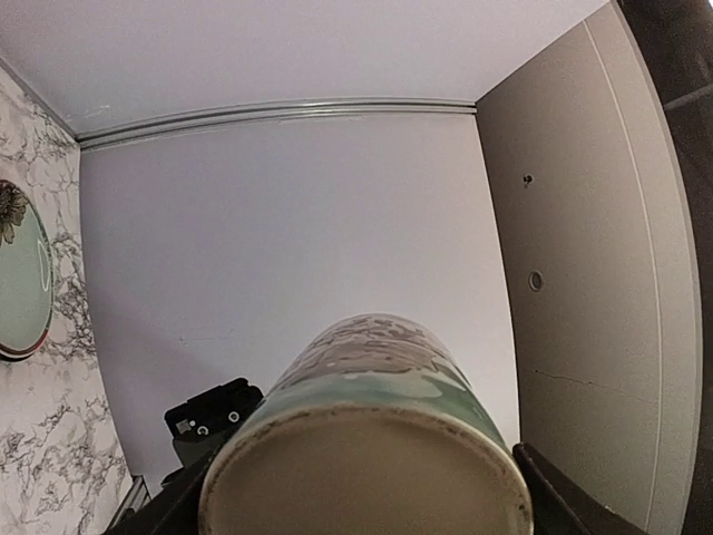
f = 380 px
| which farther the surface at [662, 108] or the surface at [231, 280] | The surface at [662, 108] |
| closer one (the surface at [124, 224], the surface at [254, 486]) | The surface at [254, 486] |
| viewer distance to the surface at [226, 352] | 70.4 cm |
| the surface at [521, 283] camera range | 222.6 cm |
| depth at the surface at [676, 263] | 118.7 cm |
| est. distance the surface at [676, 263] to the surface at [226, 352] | 165.6 cm |
